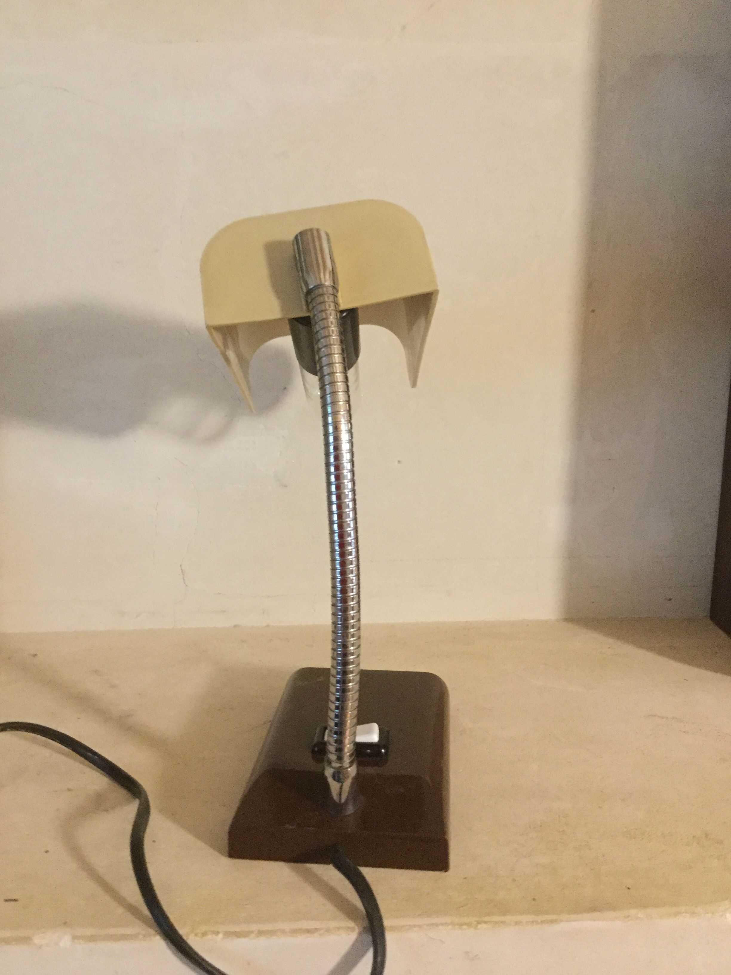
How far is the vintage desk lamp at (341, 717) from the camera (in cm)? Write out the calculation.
Edges: (320, 207), (354, 865)
Physical span ≈ 29.4 cm
Span in pixels = √((354 − 320)² + (865 − 207)²) = 659 px
Focal length ≈ 870 px
Depth = focal length × physical span ÷ span in pixels = 870 × 29.4 ÷ 659 = 38.8 cm
